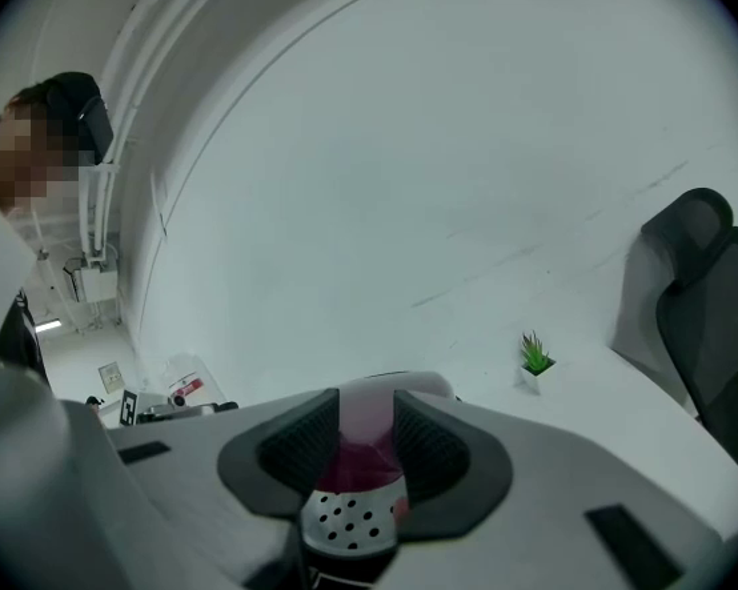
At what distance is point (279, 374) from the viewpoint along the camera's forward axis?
0.746m

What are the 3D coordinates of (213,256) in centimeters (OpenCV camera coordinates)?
(-71.6, -17.5, 77.4)

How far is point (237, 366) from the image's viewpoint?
861 millimetres

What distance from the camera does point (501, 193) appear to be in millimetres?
377

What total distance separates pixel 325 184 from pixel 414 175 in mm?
253

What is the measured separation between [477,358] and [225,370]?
118.2cm

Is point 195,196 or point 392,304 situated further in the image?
point 195,196

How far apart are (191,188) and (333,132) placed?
92.3 cm

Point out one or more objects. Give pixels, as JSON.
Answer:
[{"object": "perforated inner plate", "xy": [348, 517]}, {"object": "lid", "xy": [365, 416]}]

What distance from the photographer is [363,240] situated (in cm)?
51.7

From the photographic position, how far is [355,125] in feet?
1.499

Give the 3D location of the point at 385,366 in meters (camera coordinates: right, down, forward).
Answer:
(0.049, 0.208, 0.563)

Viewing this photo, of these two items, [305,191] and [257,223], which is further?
[257,223]

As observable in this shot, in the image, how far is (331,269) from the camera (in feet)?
1.863

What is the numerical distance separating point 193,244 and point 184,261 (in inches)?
7.14

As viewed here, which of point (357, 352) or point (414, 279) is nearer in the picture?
point (414, 279)

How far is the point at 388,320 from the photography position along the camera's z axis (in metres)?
0.535

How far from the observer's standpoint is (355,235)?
522 millimetres
